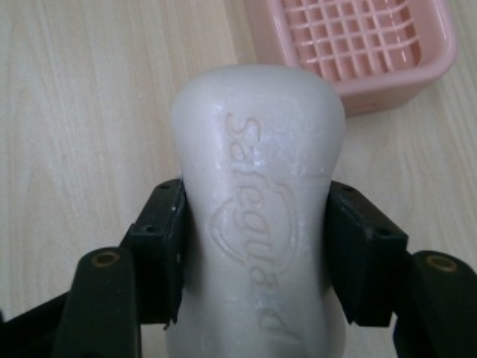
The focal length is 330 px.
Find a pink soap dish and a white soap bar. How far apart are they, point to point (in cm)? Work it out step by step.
Pink soap dish: at (377, 45), depth ~ 16.4 cm
White soap bar: at (258, 123), depth ~ 7.3 cm
Gap in the image plane ~ 9.1 cm
Depth gap = 16.4 - 7.3 = 9.1 cm
Straight-line distance = sqrt(gap in the image plane**2 + depth gap**2) = sqrt(9.1**2 + 9.1**2) = 12.9 cm
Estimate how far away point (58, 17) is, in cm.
17.9
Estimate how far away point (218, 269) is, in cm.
7.1
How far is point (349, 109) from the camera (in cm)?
16.3
